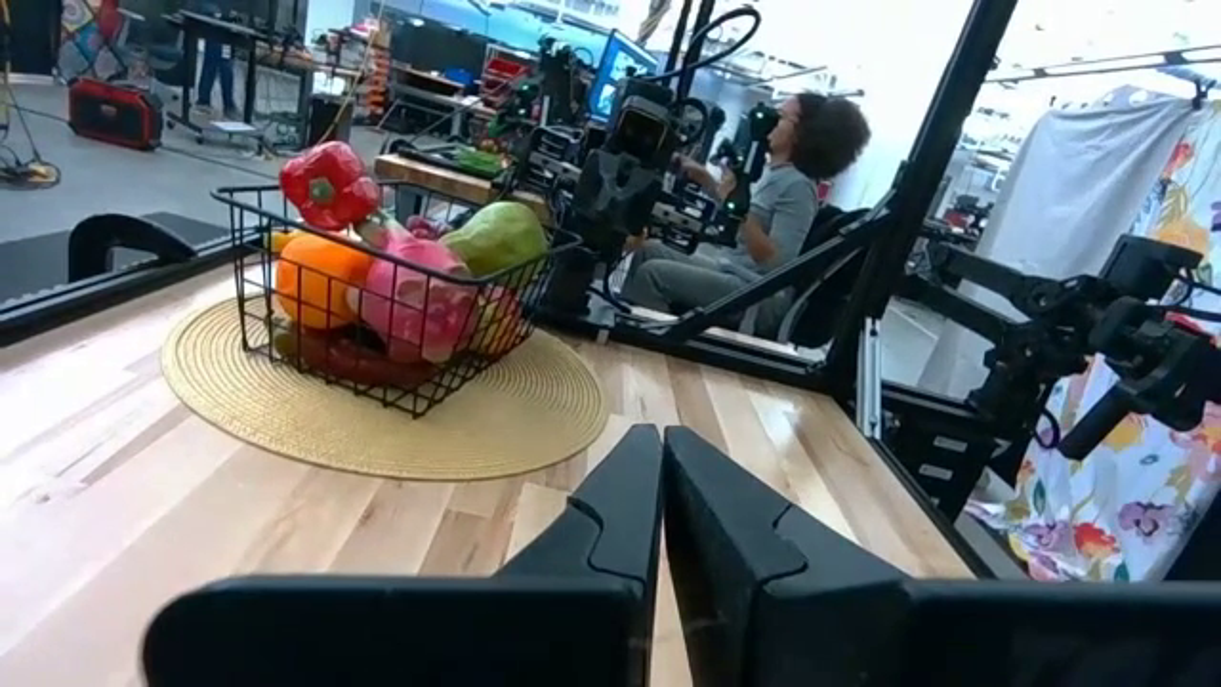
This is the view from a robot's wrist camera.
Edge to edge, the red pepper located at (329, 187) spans 2.4 in.
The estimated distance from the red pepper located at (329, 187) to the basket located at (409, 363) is 6.1 in.
